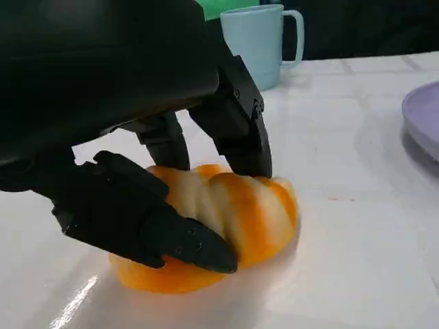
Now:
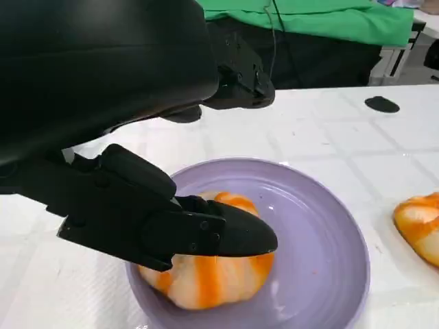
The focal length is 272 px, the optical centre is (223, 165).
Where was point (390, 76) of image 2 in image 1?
out of view
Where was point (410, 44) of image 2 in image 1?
out of view
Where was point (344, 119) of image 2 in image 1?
out of view
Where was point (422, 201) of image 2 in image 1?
out of view
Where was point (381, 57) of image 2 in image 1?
out of view
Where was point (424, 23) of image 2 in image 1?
out of view
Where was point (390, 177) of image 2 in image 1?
out of view
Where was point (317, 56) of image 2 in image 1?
out of view
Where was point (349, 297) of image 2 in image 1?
out of view
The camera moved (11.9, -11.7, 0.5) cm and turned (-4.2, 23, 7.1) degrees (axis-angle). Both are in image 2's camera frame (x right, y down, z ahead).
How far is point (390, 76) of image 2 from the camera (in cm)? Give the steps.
In image 1: out of view, so can't triangulate
Depth: about 70.7 cm
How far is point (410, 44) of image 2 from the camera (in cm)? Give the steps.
In image 1: out of view, so can't triangulate
Depth: about 66.2 cm
